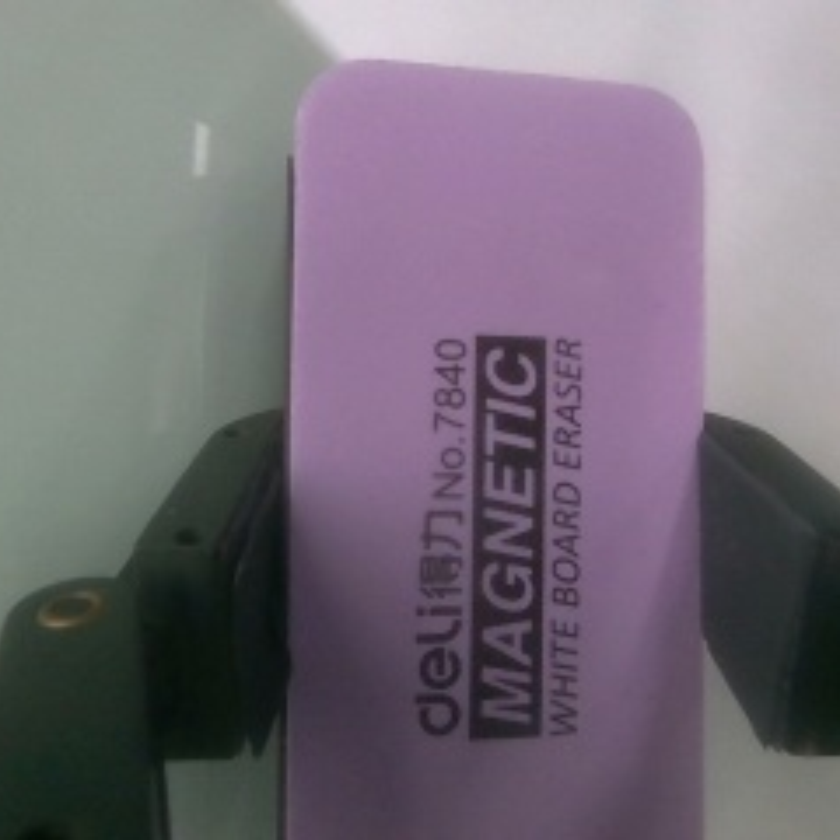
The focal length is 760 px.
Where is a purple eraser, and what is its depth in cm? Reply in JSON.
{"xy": [495, 708], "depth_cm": 7.8}
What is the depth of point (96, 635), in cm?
6.0
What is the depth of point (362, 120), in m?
0.083
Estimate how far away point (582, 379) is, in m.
0.082
